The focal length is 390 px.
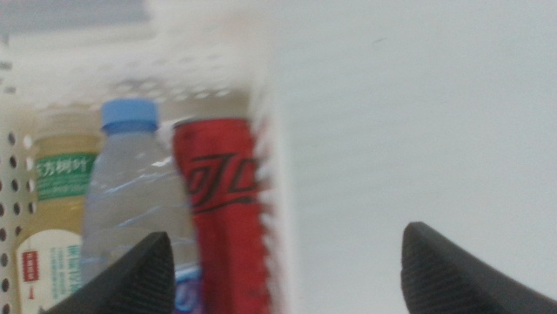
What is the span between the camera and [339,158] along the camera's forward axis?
0.314 metres

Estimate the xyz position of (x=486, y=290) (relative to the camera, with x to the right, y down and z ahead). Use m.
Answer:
(0.042, 0.027, 0.080)

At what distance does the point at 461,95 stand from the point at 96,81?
0.914 feet

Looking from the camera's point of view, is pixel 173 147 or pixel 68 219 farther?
pixel 173 147

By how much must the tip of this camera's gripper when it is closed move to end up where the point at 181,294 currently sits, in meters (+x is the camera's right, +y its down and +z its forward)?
(-0.054, 0.041, 0.087)

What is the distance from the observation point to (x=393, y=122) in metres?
0.320

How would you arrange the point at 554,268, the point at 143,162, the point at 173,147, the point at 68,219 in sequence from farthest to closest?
the point at 554,268, the point at 173,147, the point at 68,219, the point at 143,162

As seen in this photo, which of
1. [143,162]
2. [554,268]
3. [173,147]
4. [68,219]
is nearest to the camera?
[143,162]

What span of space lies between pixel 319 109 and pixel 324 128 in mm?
16

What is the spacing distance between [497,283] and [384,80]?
10.21 inches

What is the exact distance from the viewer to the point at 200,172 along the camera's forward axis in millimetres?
244

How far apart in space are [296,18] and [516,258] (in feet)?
0.850

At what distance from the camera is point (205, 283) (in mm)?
238

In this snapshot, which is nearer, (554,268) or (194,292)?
(194,292)

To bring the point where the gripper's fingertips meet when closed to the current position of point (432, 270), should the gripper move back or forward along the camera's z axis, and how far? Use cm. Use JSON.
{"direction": "back", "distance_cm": 2.0}

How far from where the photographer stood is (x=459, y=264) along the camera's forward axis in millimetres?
91

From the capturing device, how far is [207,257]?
0.239m

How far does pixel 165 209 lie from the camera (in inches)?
8.11

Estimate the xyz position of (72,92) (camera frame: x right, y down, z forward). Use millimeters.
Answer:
(-137, -43, 265)

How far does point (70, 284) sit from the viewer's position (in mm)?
225

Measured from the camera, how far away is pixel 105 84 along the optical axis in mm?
271

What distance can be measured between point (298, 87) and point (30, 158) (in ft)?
0.655

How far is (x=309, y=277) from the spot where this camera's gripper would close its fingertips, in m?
0.193

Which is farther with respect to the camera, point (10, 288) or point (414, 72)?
point (414, 72)

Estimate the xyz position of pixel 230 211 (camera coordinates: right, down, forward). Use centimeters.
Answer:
(-2.9, 3.4, 24.0)

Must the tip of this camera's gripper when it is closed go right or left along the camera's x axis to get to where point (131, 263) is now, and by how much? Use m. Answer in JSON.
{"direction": "left", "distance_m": 0.039}

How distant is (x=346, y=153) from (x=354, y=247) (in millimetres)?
74
